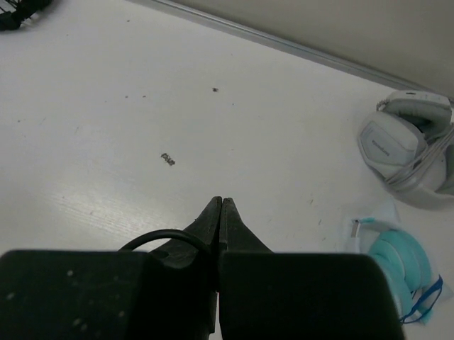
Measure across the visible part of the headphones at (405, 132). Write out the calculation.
Actual size ≈ 18.1 cm
Endpoints: (405, 91), (405, 198)
Size in pixels = 198 - 91 = 107 px
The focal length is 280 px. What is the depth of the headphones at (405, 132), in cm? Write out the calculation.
Depth = focal length × actual size / size in pixels = 280 × 18.1 / 107 = 47.4 cm
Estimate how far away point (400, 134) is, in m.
0.445
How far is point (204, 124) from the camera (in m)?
0.519
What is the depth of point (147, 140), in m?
0.500
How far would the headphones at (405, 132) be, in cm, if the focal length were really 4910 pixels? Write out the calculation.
Depth = focal length × actual size / size in pixels = 4910 × 18.1 / 107 = 830.6 cm
